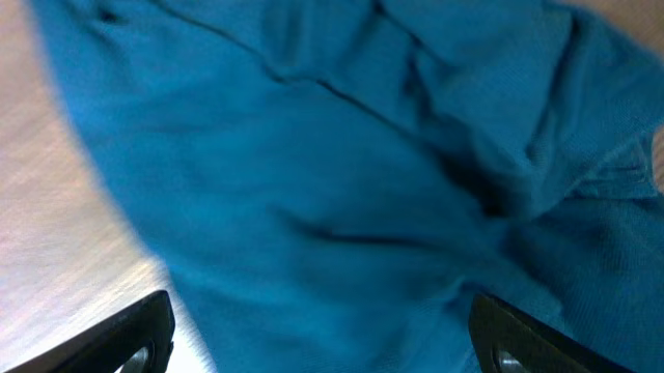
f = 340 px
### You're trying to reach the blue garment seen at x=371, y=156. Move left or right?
Easy: right.

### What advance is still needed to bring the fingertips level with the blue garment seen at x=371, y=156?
Still 77mm.

